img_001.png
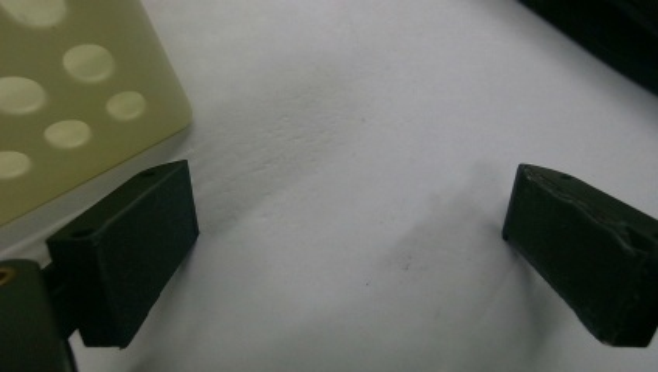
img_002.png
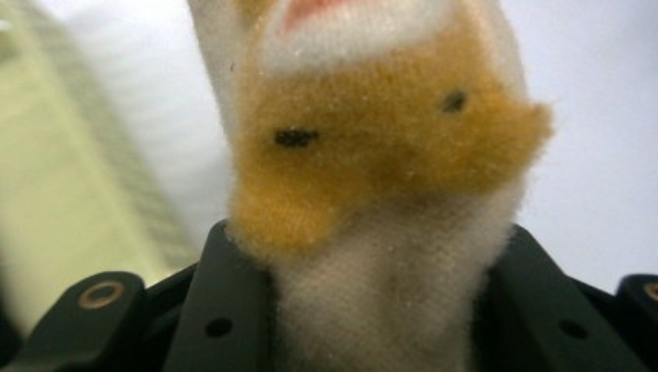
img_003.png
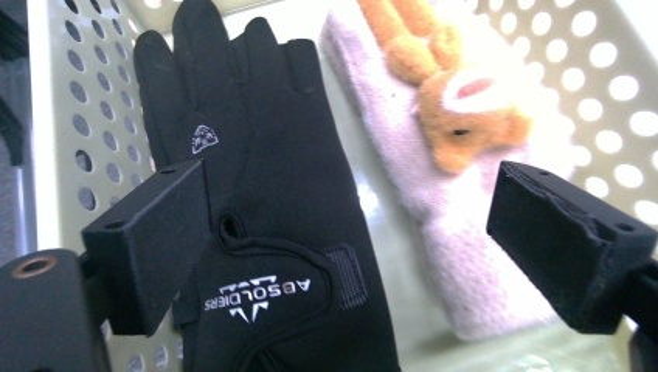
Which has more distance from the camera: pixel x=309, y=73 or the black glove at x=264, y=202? pixel x=309, y=73
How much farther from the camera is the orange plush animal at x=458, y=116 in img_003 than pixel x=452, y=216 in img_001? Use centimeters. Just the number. 3.4
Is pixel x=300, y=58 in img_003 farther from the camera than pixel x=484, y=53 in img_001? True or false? true
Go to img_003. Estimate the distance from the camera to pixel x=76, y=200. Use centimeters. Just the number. 11.2
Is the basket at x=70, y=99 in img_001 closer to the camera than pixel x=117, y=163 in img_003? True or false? true
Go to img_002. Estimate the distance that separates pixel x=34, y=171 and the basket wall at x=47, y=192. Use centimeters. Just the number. 1.7
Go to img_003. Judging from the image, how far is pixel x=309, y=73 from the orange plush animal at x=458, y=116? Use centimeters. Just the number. 8.0
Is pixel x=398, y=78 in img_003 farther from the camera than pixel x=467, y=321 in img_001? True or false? true
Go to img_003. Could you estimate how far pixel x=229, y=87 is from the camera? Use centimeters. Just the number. 16.8
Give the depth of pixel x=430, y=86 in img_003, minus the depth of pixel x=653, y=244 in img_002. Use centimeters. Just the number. -7.3
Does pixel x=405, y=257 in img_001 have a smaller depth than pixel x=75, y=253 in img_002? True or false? true
